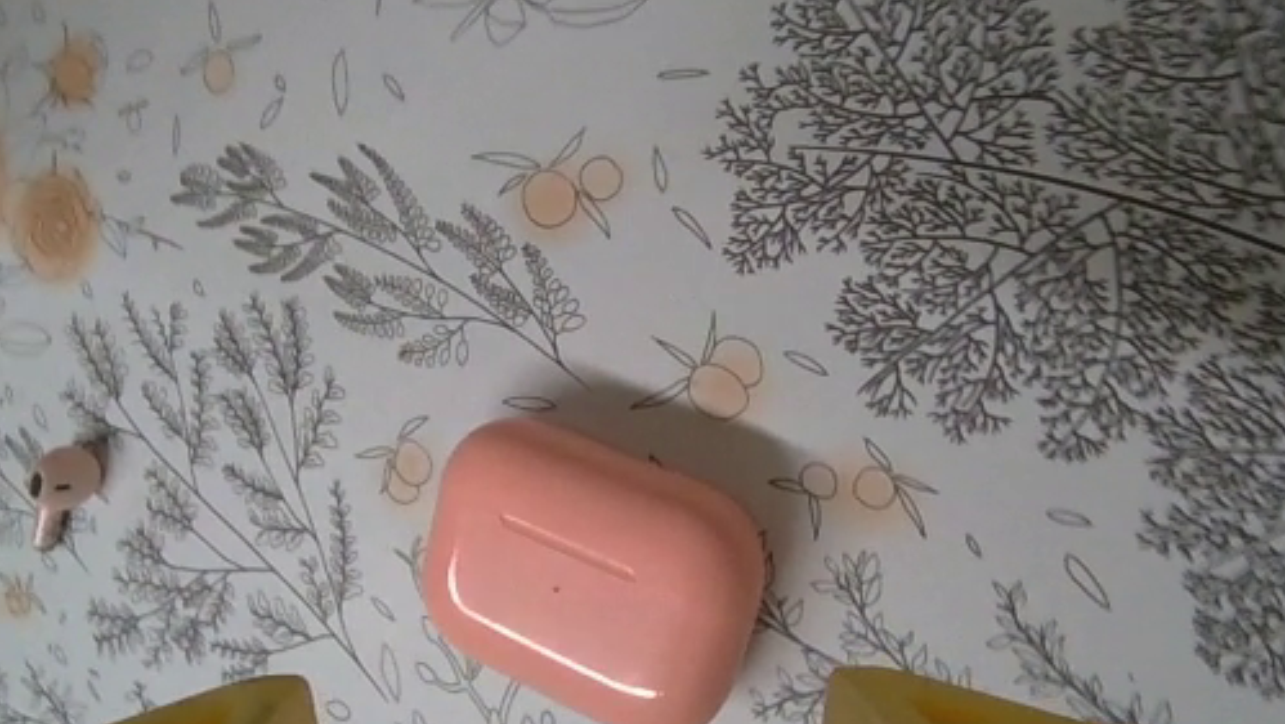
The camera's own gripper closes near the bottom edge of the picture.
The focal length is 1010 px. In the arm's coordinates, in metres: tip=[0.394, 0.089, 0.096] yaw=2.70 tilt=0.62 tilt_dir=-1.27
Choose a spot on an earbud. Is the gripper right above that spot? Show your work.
Earbud: at (68, 477)
Going straight down, the gripper lands at: (768, 559)
Gap right in the picture: about -0.167 m
Gap up in the picture: about 0.004 m
Picture right, in the arm's axes = (cos(yaw), sin(yaw)) = (cos(2.70), sin(2.70)) = (-0.904, 0.427)
Picture up, in the arm's axes = (-sin(yaw), cos(yaw)) = (-0.427, -0.904)
Move = gap right * picture right + gap up * picture up = -0.167 * (-0.904, 0.427) + 0.004 * (-0.427, -0.904) = (0.149, -0.075) m
New position = tip + move = (0.394, 0.089) + (0.149, -0.075) = (0.543, 0.014) m
Length of the move = sqrt(0.149^2 + (-0.075)^2) = 0.167 m
Lined up (within 0.02 m)? 0.167 >= 0.02, so no
